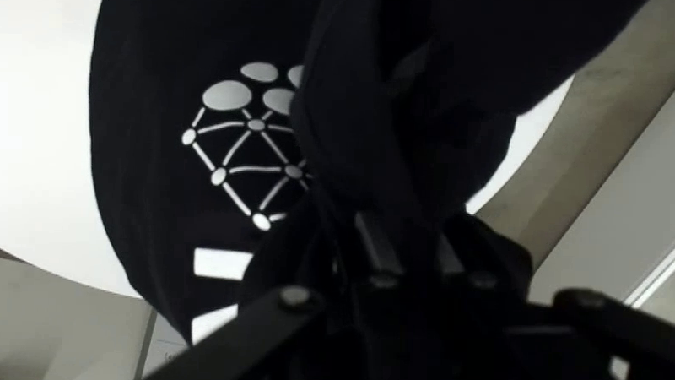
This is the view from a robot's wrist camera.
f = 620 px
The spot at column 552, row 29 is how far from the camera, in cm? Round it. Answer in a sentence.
The spot at column 552, row 29 is at a depth of 18 centimeters.
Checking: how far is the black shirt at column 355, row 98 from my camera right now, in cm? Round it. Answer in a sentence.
The black shirt at column 355, row 98 sits 17 centimeters from the camera.
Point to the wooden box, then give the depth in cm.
No wooden box in view, so I can't say.
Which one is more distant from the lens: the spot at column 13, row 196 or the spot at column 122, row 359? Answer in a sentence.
Looking at the spot at column 13, row 196 and the spot at column 122, row 359, the one further back is the spot at column 122, row 359.
